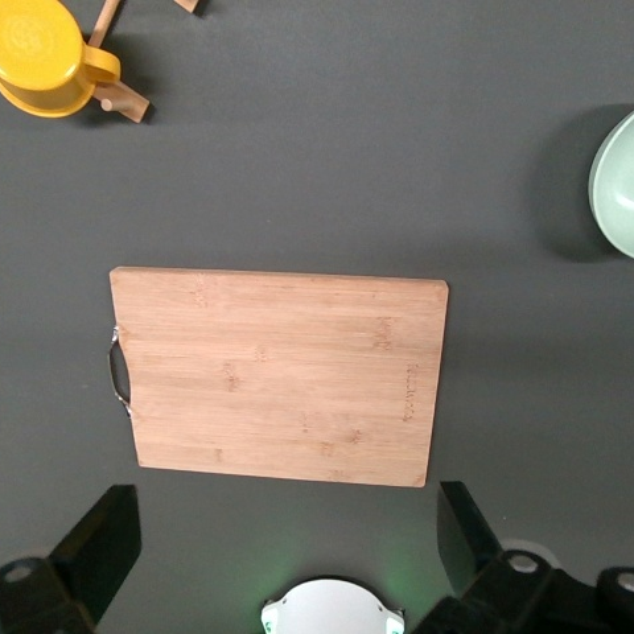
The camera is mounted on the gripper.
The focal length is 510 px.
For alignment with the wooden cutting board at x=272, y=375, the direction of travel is left.
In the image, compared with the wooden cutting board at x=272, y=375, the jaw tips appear lower.
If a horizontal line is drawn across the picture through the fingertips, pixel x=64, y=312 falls above it.
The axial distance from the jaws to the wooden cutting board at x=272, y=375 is 367 mm.
